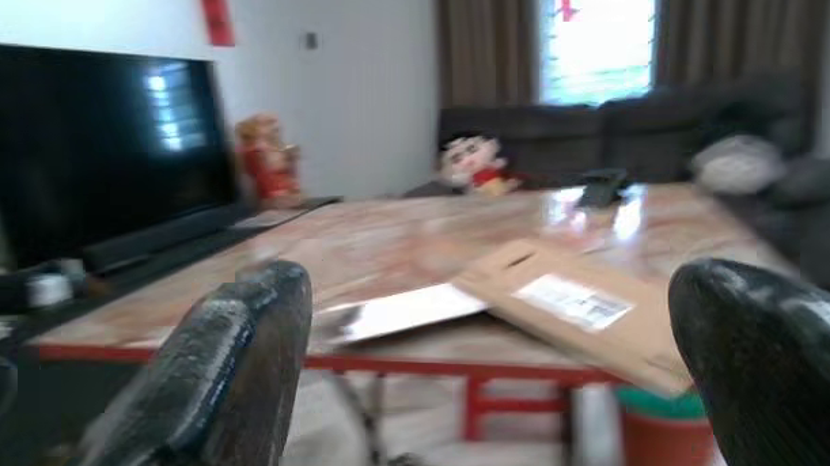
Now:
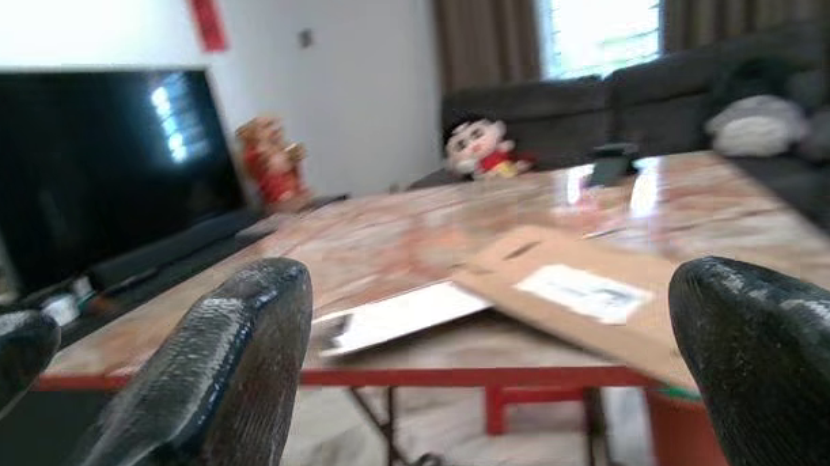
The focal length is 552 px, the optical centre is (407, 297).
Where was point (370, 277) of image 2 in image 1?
[370, 276]
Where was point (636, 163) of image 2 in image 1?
[622, 191]
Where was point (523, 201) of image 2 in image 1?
[516, 217]
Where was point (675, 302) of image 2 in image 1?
on the gripper
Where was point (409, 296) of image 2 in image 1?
[413, 295]
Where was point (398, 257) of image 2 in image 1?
[398, 259]
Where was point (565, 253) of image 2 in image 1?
[559, 265]
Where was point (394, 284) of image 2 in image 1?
[396, 284]
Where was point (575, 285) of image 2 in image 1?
[567, 295]
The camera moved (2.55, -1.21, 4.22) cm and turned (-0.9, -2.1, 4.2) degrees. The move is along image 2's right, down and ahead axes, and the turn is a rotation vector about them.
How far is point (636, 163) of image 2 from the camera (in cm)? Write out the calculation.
Match in image 1: (622, 191)
Lens distortion: small
Without the rotation = (622, 191) rotated by (0.9, 2.1, -4.2) degrees = (638, 164)
Parallax in x = 638 - 636 = 2 px, too small to triangulate
Depth ≈ 96.4 cm
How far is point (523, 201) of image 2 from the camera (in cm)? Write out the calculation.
Match in image 1: (516, 217)
Lens distortion: small
Without the rotation = (516, 217) rotated by (0.9, 2.1, -4.2) degrees = (531, 199)
Parallax in x = 531 - 523 = 8 px, too small to triangulate
Depth ≈ 94.3 cm
